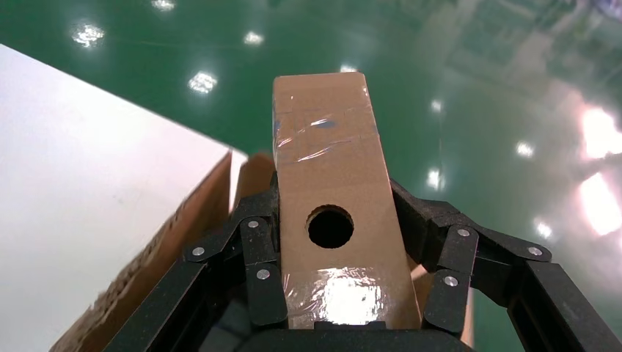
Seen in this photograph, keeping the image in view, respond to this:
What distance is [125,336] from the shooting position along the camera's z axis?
7.2 cm

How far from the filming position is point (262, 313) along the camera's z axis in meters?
0.078
